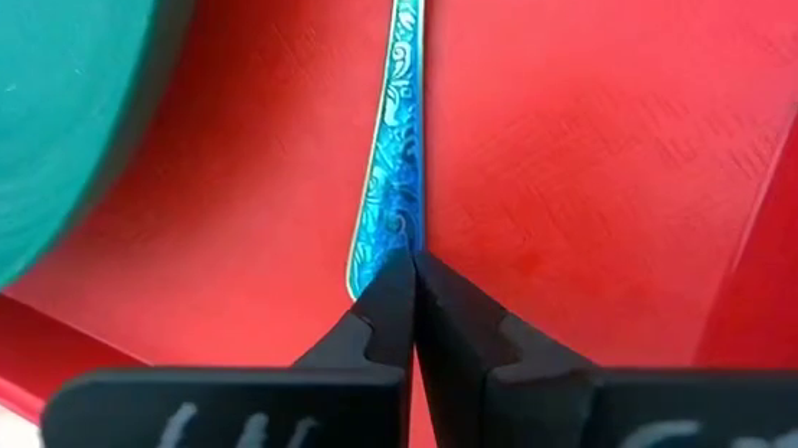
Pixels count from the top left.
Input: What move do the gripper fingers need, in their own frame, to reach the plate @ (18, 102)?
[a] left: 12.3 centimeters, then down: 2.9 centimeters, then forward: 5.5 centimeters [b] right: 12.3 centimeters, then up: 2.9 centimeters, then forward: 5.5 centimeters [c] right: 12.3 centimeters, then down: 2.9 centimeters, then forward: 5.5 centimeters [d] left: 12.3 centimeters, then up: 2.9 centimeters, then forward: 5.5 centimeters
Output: d
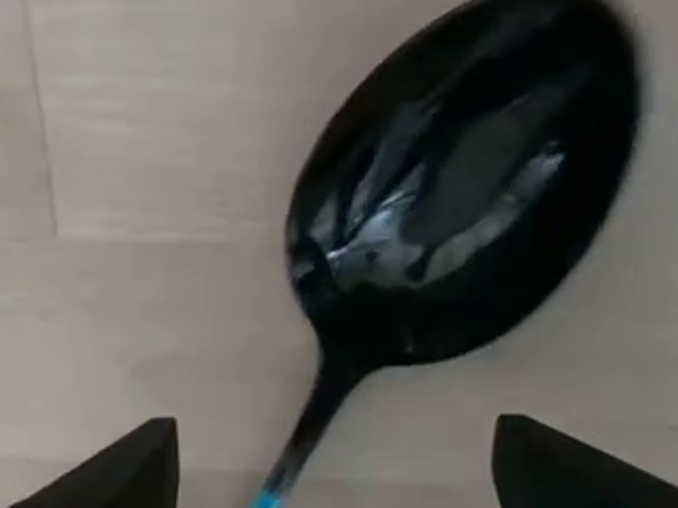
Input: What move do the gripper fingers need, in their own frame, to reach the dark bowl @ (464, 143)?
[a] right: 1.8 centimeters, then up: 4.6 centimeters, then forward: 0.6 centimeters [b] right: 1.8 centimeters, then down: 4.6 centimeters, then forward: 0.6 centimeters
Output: a
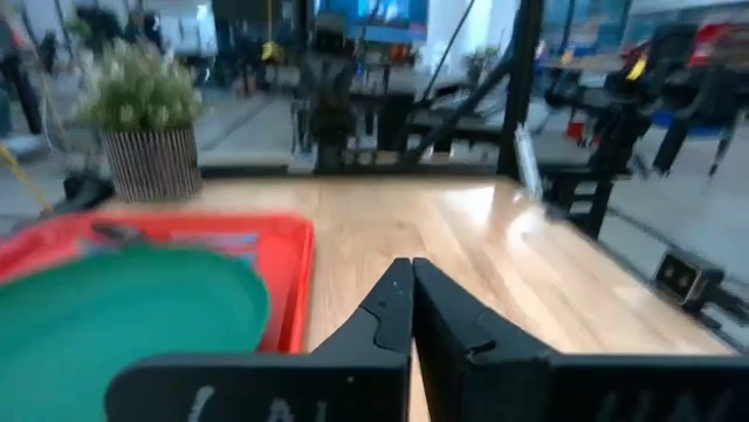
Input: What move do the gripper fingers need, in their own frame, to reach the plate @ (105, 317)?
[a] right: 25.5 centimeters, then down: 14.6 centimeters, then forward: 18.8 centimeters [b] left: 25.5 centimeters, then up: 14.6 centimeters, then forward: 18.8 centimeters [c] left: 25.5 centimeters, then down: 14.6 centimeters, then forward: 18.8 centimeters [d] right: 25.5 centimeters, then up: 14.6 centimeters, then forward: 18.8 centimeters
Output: c
